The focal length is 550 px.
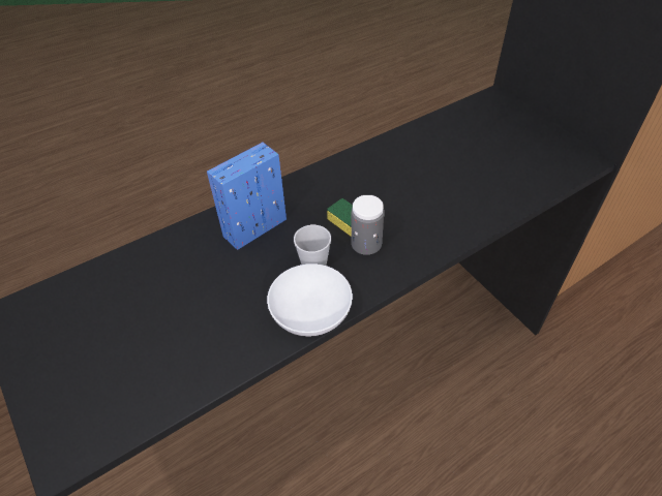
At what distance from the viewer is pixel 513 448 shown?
1.957 meters

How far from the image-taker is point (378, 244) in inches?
52.29

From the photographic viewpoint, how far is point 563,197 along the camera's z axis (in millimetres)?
1489

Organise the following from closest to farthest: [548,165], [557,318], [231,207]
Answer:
[231,207] < [548,165] < [557,318]

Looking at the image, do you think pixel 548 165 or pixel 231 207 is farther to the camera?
pixel 548 165

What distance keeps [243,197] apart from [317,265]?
228 millimetres

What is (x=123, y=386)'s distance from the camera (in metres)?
1.138

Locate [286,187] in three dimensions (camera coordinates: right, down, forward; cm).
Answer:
(-12.2, -16.5, 151.3)

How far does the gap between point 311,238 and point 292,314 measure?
7.71 inches

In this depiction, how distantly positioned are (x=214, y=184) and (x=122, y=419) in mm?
515

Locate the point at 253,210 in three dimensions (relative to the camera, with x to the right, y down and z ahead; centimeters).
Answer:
(-18.3, -9.0, 132.4)

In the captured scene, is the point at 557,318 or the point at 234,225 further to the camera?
the point at 557,318

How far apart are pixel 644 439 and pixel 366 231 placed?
1.484 metres

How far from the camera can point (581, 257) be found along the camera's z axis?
223.1 centimetres

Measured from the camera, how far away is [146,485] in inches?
75.89

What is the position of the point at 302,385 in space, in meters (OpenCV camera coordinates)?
(-0.110, 0.538, 2.149)

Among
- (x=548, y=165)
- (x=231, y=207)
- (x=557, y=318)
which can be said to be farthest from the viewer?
(x=557, y=318)

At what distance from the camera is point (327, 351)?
2244 mm

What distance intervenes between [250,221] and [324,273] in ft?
0.750

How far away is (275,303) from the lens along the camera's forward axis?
122.6 centimetres

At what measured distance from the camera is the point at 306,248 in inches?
52.44

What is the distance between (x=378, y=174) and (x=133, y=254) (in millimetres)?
672
